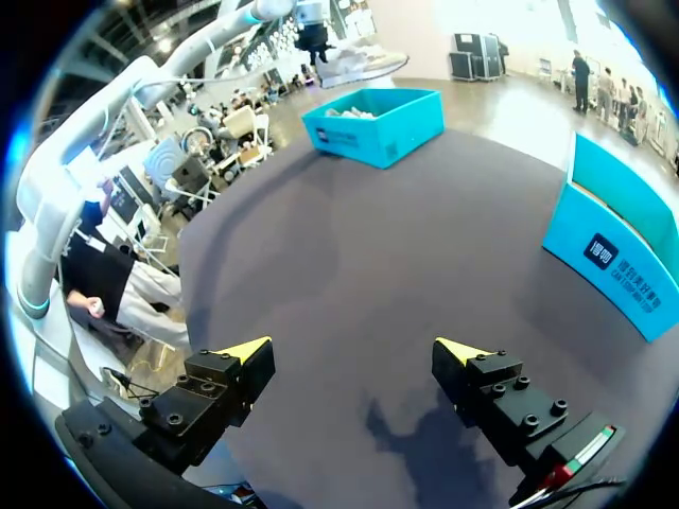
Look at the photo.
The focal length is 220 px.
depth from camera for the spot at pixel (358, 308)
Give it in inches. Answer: 13.4 inches
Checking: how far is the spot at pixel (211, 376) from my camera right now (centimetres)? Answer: 6.0 centimetres
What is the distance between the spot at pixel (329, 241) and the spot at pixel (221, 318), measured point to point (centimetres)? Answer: 28.9 centimetres
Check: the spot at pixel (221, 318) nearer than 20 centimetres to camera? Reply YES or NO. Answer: NO
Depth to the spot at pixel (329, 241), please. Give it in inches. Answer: 17.4 inches
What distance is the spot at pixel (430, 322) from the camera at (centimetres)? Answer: 29.4 centimetres
